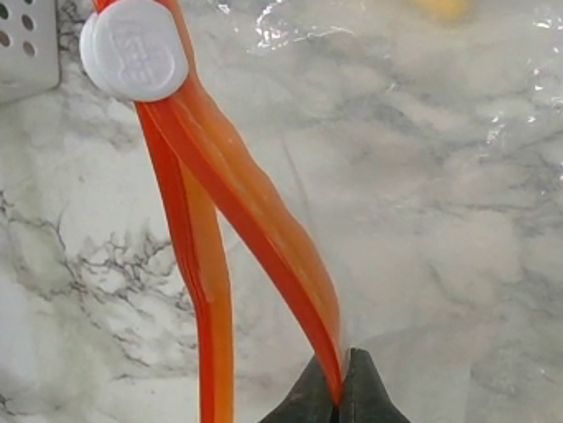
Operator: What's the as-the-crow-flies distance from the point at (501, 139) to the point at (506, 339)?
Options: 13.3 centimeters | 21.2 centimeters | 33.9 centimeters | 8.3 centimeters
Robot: 8.3 centimeters
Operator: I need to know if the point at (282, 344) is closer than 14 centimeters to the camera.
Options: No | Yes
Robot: No
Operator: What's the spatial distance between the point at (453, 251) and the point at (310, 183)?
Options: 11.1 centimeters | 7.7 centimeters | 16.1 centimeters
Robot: 7.7 centimeters
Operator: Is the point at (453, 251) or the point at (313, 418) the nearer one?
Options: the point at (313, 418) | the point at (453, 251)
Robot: the point at (313, 418)
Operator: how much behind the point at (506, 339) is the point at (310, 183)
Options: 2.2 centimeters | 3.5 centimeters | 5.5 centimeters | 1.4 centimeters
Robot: 5.5 centimeters
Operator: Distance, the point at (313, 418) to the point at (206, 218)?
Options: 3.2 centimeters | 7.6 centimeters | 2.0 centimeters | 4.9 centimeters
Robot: 4.9 centimeters
